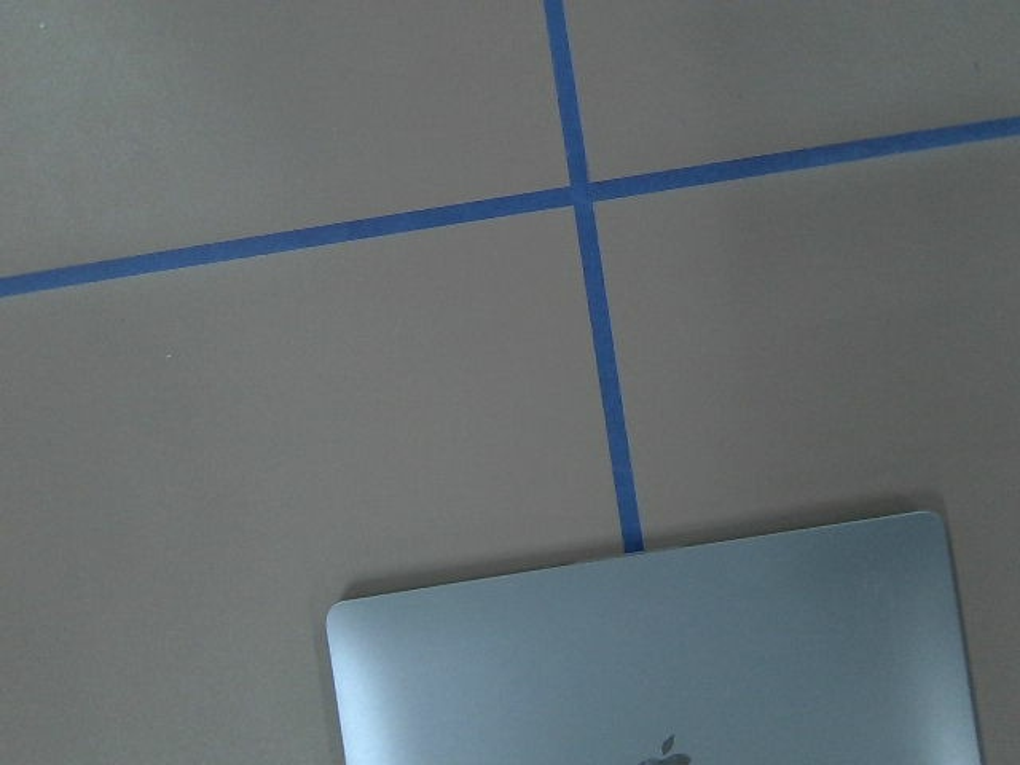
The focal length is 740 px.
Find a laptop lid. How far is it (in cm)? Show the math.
Location: (805, 646)
Edges: (341, 726), (961, 636)
Apparent span = sqrt((961 - 341)^2 + (726 - 636)^2) = 626 px
Physical span: about 30.5 cm
Distance = focal length * physical span / apparent span = 740 * 30.5 / 626 = 36.1 cm
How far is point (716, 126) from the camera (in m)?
0.37
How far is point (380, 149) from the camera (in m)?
0.38
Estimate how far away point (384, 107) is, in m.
0.38
